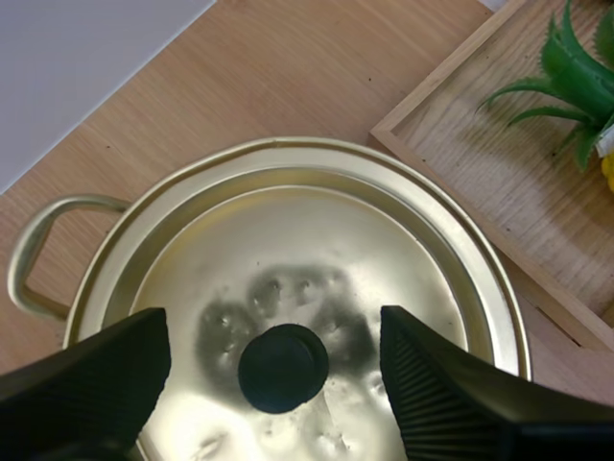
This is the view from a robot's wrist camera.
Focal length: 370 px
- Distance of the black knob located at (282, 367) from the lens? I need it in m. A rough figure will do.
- 0.11 meters
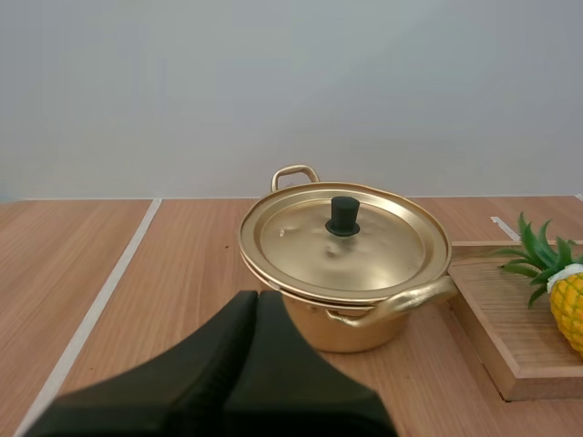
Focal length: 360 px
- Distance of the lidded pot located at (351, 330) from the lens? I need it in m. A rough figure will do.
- 0.25 meters
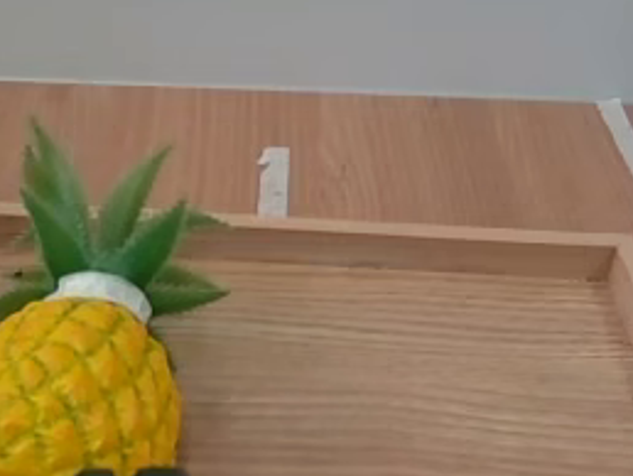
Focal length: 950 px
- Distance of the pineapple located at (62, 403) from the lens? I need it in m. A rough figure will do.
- 0.21 meters
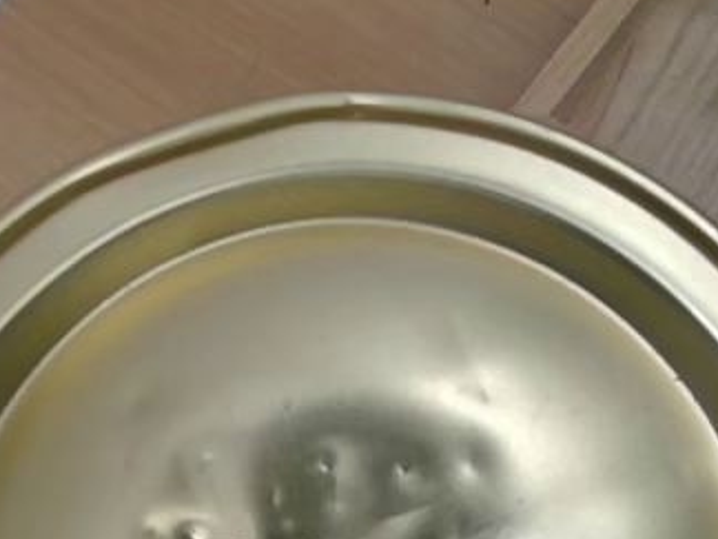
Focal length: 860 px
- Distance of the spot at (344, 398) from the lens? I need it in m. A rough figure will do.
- 0.14 meters
